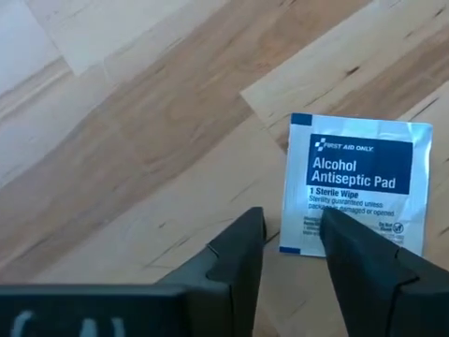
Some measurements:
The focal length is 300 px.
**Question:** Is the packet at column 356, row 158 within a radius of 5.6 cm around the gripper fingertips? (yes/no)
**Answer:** Yes

